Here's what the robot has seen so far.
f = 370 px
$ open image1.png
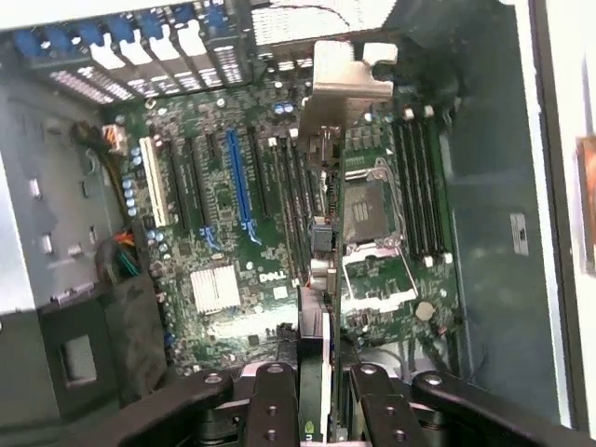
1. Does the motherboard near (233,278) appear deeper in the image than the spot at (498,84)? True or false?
True
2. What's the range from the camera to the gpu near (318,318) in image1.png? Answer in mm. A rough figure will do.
The gpu near (318,318) in image1.png has a depth from the camera of 137 mm.
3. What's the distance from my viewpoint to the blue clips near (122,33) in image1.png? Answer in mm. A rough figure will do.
The camera sees the blue clips near (122,33) in image1.png at a depth of 239 mm.
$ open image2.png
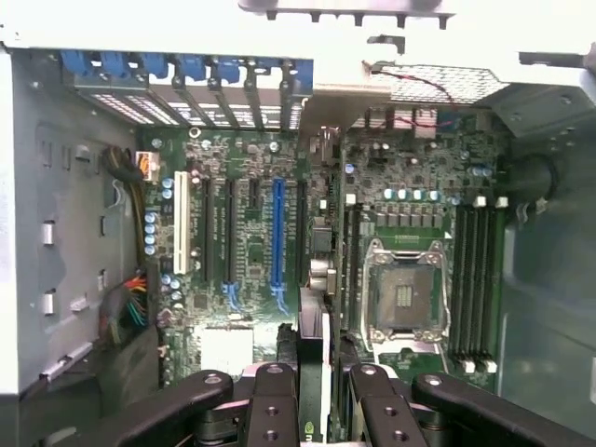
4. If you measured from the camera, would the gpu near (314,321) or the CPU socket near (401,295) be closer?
Between the CPU socket near (401,295) and the gpu near (314,321), the nearer to the camera turns out to be the gpu.
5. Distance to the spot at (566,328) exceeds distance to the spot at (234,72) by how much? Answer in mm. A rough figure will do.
The spot at (566,328) is more remote from the camera than the spot at (234,72) by 61 mm.
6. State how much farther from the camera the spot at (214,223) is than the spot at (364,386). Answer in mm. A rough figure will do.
The difference in camera distance, the spot at (214,223) minus the spot at (364,386), is 222 mm.
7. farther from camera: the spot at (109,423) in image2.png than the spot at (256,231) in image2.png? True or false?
False
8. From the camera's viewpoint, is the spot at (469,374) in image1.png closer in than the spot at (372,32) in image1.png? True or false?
False
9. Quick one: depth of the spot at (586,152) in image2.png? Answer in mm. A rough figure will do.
As far as I can tell, the spot at (586,152) in image2.png is 243 mm from the camera.
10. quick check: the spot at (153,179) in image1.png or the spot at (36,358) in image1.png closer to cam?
Between the spot at (153,179) in image1.png and the spot at (36,358) in image1.png, the lens is nearest to the spot at (36,358) in image1.png.
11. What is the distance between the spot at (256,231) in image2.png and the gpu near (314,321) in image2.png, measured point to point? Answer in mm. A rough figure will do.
The straight-line distance between the spot at (256,231) in image2.png and the gpu near (314,321) in image2.png is 193 mm.
